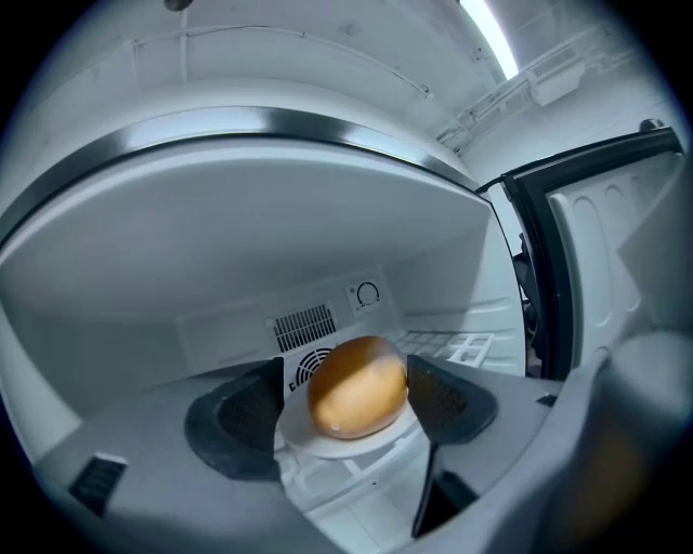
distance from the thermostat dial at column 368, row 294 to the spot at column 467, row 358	18 centimetres.
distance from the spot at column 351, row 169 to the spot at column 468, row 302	23 centimetres.
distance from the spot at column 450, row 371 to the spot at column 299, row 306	21 centimetres.
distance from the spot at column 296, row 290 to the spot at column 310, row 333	7 centimetres.
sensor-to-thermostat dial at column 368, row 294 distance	29 centimetres.
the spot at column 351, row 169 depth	5 centimetres.
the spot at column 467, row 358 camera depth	15 centimetres.
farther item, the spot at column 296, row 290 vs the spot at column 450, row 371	The spot at column 296, row 290.
